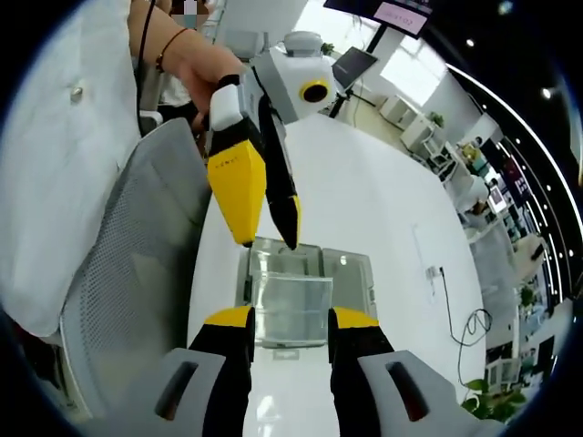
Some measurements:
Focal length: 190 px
Q1. is the camera less than 6 cm away from point (235, 77)
True or false?
A1. false

Q2. What's farther from the viewpoint: point (183, 138) or point (423, 250)? Use a full sentence.
A2. Given point (183, 138) and point (423, 250), the farther one from the lens is point (423, 250).

Q3. Tell me the distance from the viewpoint to point (148, 347). (in centimeters) No need to be exact. Use a full sentence.
A3. The distance between the lens and point (148, 347) is 15 cm.

Q4. From this vantage point, how far off is point (342, 267) in centimeters? No need to be exact. Use a full sentence.
A4. The camera's distance to point (342, 267) comes out to 34 cm.

Q5. depth of point (158, 357)
(in centimeters) No need to be exact. Use a full sentence.
A5. Measured from the camera, point (158, 357) is 15 cm away.

Q6. Range to point (311, 104) in centimeters? No need to be exact. Use a full sentence.
A6. The range from the camera to point (311, 104) is 16 cm.

